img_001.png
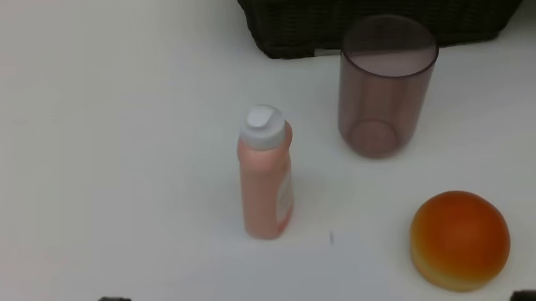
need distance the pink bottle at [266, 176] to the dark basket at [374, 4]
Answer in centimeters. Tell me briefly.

I get 21.4 centimetres.

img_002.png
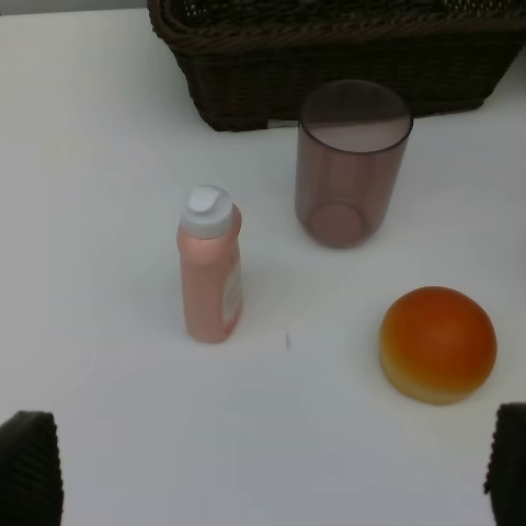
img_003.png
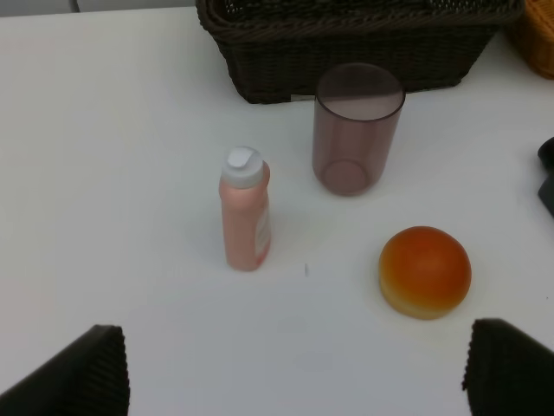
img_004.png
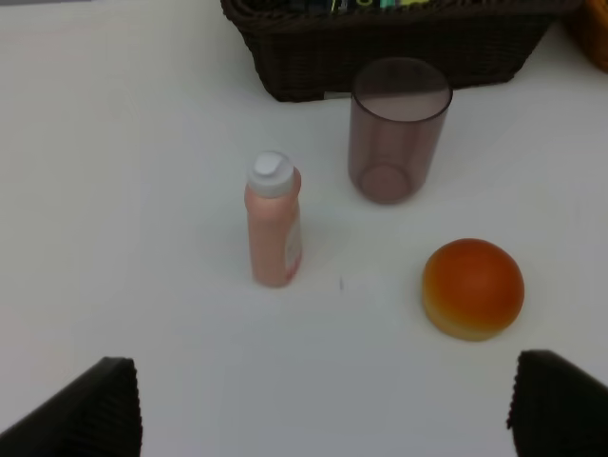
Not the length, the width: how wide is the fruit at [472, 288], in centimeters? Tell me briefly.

6.5 centimetres or so.

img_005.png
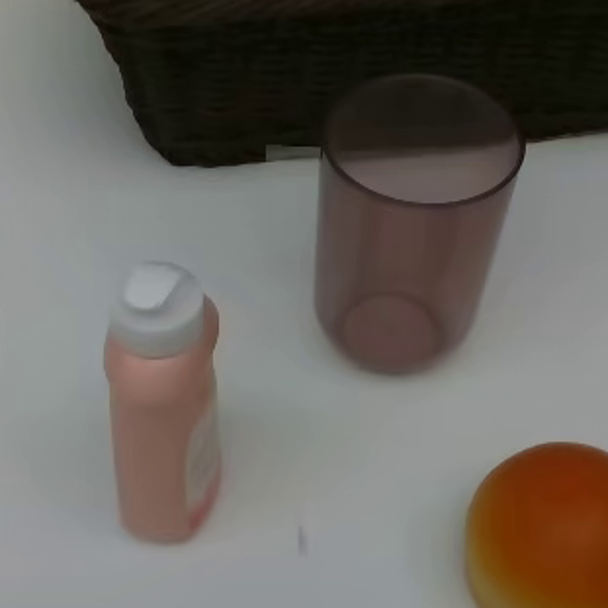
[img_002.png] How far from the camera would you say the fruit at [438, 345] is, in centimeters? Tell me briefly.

It's 36.9 centimetres away.

